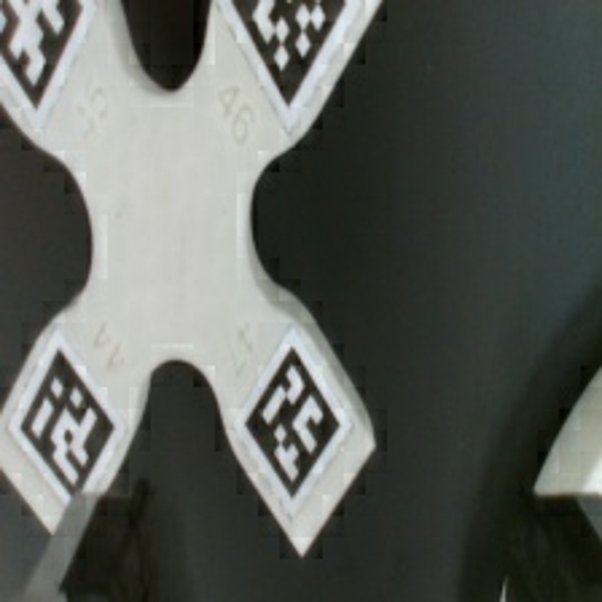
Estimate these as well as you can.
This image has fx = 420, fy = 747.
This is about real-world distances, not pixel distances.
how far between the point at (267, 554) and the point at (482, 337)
98 mm
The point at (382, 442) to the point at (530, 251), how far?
67 mm
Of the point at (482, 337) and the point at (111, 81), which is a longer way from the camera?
the point at (482, 337)
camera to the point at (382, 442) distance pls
167 mm
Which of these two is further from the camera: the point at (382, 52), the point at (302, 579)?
the point at (302, 579)
